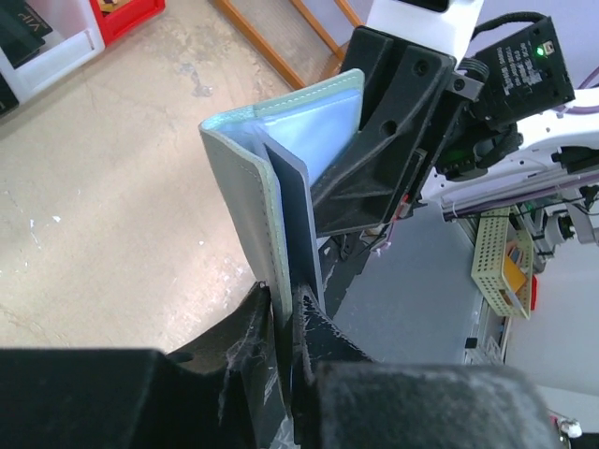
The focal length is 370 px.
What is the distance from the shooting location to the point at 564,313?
2.762m

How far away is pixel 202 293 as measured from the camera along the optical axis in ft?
1.548

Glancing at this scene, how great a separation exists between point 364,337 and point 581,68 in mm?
583

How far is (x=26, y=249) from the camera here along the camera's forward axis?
1.173 feet

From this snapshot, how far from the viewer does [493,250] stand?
38.10 inches

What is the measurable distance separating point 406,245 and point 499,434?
80.0 cm

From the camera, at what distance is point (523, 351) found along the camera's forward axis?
2787mm

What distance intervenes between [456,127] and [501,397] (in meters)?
0.274

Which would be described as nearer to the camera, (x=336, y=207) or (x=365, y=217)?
(x=336, y=207)

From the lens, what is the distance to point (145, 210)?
445 mm

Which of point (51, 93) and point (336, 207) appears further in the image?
point (51, 93)

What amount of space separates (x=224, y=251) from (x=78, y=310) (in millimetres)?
188

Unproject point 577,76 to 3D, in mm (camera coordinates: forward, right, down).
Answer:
(610, 464, -257)

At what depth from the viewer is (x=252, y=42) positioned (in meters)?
0.620

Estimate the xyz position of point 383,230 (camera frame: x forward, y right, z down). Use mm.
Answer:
(743, 161, 6)

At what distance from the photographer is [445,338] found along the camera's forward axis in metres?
0.827

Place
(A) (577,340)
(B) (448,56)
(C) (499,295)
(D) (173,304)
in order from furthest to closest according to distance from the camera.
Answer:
(A) (577,340)
(C) (499,295)
(D) (173,304)
(B) (448,56)

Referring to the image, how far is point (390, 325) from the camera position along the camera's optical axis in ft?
2.313

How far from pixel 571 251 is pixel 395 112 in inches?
145.74

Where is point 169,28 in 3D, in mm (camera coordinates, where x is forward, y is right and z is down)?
(523, -195, -289)

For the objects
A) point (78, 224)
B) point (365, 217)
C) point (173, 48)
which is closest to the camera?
point (365, 217)

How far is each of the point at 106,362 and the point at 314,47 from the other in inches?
31.55

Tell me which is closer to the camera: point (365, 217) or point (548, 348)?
point (365, 217)
